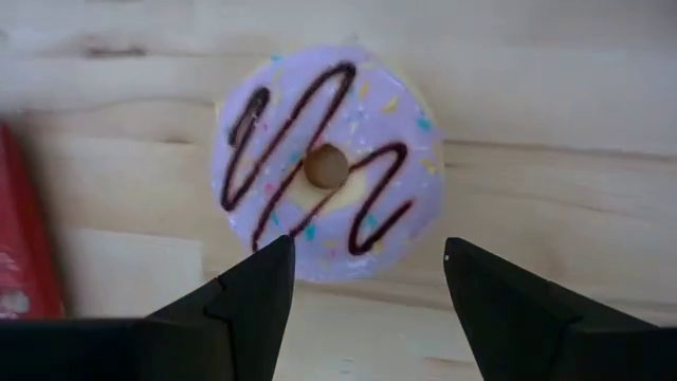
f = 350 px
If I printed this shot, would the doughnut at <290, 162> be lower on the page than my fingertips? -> No.
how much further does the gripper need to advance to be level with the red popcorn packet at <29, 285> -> Roughly 3 centimetres ahead of the tips.
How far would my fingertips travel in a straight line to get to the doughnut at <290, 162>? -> The doughnut at <290, 162> is 4 centimetres away.
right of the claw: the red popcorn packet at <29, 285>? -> No.
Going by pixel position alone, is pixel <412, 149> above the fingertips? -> Yes.
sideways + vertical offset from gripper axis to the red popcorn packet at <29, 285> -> The gripper should go 15 centimetres left and 4 centimetres down.
